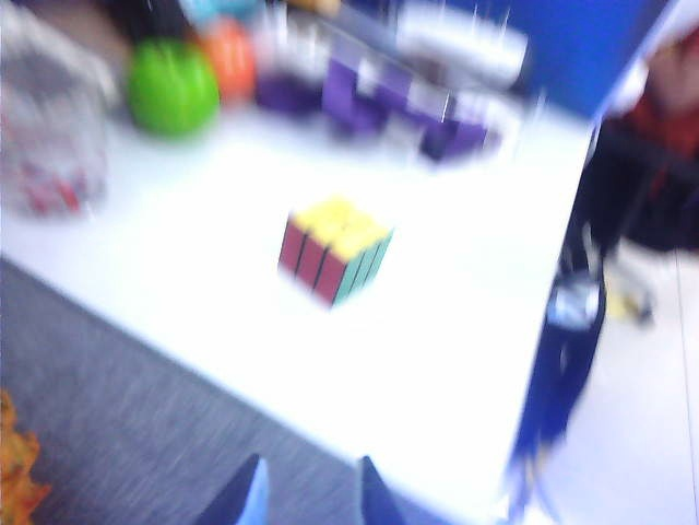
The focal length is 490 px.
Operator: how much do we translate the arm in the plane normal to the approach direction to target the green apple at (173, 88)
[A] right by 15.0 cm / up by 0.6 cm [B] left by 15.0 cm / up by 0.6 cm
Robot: [B]
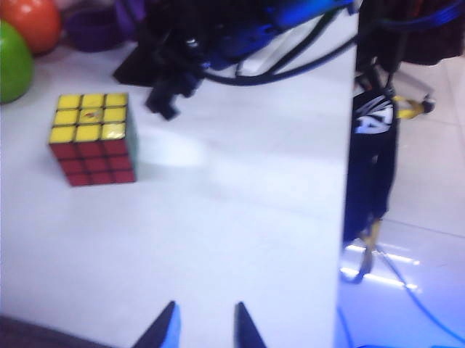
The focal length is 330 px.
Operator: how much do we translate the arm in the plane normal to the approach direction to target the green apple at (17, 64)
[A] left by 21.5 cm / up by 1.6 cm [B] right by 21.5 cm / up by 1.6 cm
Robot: [A]
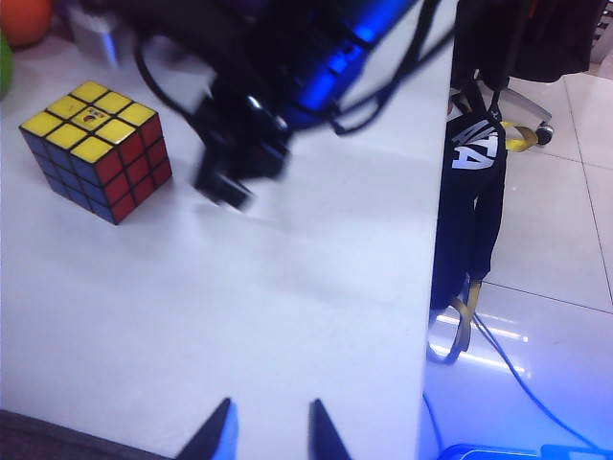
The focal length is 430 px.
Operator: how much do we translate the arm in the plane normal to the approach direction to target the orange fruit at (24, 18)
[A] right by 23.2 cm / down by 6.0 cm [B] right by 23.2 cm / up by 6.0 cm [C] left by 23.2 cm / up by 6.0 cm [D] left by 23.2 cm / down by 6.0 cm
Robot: [C]
